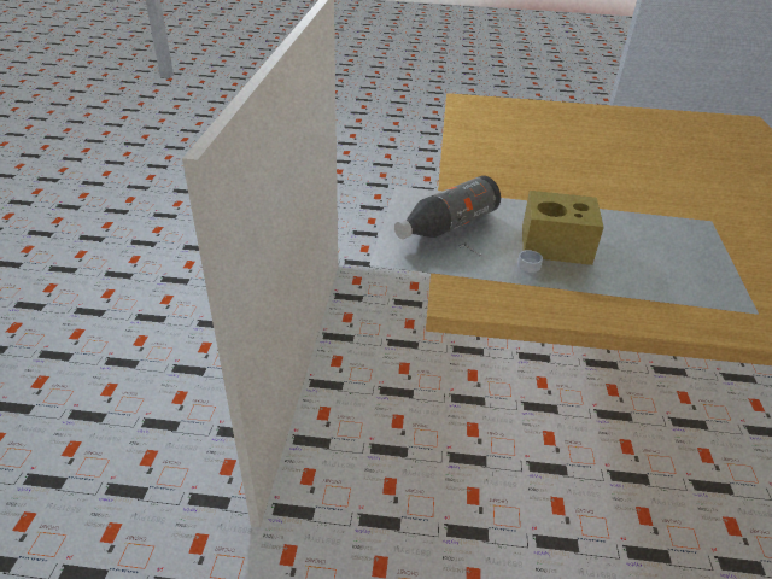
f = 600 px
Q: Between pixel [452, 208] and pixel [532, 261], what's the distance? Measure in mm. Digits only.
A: 158
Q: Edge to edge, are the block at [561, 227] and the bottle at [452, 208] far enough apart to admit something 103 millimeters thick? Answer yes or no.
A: no
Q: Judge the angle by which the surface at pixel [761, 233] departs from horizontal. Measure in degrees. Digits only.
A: 0
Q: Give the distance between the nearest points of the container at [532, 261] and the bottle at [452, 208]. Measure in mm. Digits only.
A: 114
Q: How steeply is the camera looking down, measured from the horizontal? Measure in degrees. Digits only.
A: 38
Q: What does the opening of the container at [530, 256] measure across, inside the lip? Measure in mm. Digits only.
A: 33
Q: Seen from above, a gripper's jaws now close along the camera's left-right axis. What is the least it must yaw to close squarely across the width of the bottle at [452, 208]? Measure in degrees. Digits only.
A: 48
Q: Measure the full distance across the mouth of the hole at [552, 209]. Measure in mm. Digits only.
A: 48
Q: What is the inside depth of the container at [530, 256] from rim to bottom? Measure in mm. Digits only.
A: 14
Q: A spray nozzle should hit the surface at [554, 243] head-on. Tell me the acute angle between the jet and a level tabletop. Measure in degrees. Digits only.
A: 0
